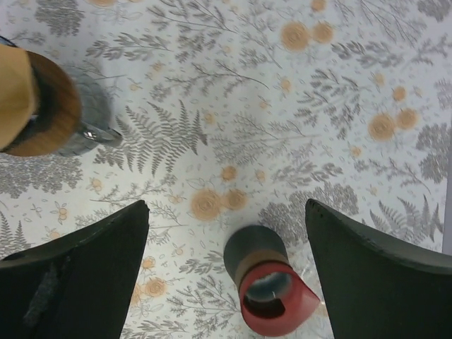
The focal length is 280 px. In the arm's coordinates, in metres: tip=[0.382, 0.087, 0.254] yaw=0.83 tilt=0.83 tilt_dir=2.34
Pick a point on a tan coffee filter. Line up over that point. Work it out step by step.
Tan coffee filter: at (18, 97)
Spot straight below the gripper: (217, 179)
Gap right in the image ≈ -0.140 m
Gap up in the image ≈ 0.071 m
Image right, in the arm's axes = (cos(yaw), sin(yaw)) = (cos(0.83), sin(0.83)) = (0.675, 0.738)
Image up, in the arm's axes = (-sin(yaw), cos(yaw)) = (-0.738, 0.675)
Move = gap right × image right + gap up × image up = -0.140 × (0.675, 0.738) + 0.071 × (-0.738, 0.675) = (-0.147, -0.055) m
Target = tip + move = (0.382, 0.087) + (-0.147, -0.055) = (0.235, 0.032) m
Length of the move = √((-0.147)² + (-0.055)²) = 0.157 m
Lined up already (within 0.02 m)? 0.157 ≥ 0.02, so no
